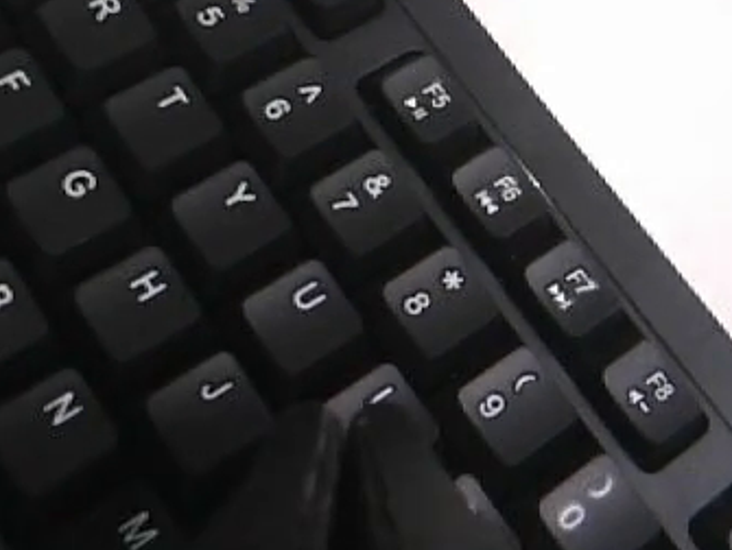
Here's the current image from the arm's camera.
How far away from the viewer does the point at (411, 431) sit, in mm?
About 107 mm

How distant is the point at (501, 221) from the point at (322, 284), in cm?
About 3.1 cm

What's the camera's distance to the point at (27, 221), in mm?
About 153 mm

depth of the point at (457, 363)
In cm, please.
About 16.1 cm

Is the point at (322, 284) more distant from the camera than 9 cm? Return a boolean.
True

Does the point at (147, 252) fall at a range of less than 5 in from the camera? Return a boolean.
False

